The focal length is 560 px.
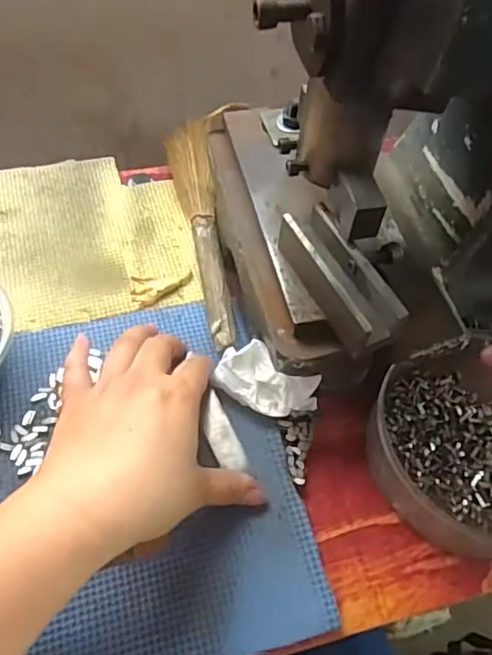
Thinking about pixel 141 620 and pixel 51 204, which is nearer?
pixel 141 620

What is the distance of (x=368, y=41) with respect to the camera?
237 millimetres

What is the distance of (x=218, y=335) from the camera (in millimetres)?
388

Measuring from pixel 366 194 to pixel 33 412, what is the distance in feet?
0.81

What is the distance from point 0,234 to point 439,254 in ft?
1.10

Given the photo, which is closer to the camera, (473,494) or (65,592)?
(65,592)

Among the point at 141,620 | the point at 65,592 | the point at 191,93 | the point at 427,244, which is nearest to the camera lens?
the point at 65,592

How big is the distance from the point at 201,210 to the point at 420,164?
17.3cm

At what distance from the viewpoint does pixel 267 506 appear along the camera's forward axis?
0.34 metres

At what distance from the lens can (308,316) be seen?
326mm

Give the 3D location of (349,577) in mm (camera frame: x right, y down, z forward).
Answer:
(61, 147, 330)

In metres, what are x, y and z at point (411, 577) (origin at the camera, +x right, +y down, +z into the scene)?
(0.098, 0.149, 0.334)

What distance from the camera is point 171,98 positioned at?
2.069 feet

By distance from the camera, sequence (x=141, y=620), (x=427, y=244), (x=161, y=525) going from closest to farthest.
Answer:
(x=161, y=525) < (x=141, y=620) < (x=427, y=244)

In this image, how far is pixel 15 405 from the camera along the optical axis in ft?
1.20

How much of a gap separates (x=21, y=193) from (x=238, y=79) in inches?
11.16

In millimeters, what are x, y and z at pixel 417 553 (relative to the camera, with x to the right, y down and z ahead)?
(104, 137, 340)

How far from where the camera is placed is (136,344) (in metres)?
0.34

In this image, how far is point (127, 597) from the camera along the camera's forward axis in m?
0.31

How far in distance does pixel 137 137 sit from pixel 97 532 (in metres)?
0.52

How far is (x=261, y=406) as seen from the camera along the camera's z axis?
1.201ft

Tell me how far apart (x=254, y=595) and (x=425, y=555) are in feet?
0.35
